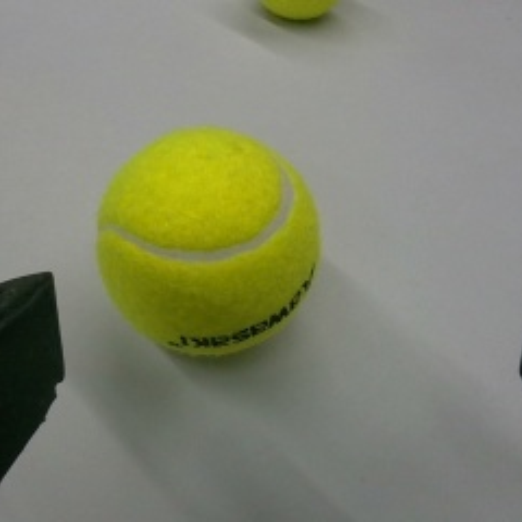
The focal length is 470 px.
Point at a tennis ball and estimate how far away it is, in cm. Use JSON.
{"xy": [209, 235], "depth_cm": 11.1}
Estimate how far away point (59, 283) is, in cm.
16.9
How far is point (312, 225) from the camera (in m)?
0.13
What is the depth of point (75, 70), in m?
0.25
